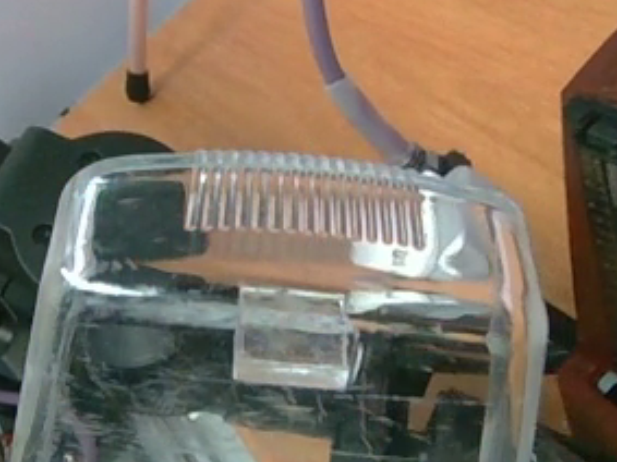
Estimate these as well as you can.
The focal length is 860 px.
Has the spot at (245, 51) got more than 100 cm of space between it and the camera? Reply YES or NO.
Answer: NO
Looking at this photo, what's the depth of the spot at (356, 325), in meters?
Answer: 0.070 m
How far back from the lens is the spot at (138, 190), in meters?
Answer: 0.072 m
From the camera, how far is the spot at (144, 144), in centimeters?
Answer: 26.5 cm
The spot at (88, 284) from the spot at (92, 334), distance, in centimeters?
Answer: 0.4 cm
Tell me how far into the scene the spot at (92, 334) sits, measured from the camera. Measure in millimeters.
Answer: 71 mm
